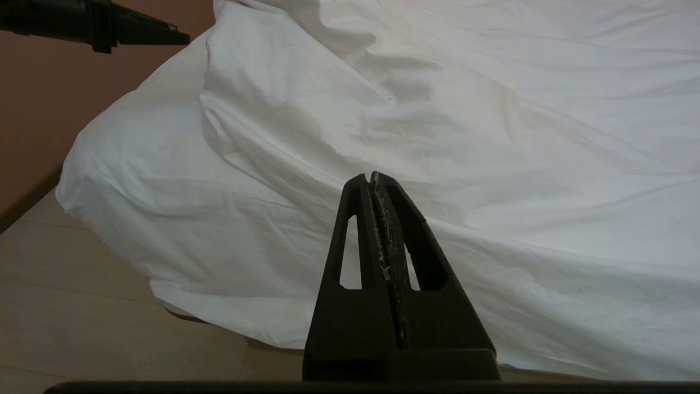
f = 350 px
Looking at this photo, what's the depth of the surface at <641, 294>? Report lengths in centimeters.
29.7cm.
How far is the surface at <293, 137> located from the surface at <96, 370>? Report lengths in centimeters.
About 81.2cm, straight-line.
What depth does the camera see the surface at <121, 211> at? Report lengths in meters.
About 0.486m.
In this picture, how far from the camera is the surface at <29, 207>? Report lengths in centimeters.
114.2cm, roughly.
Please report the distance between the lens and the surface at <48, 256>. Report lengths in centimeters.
It's 100.9cm away.
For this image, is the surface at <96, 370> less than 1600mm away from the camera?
yes
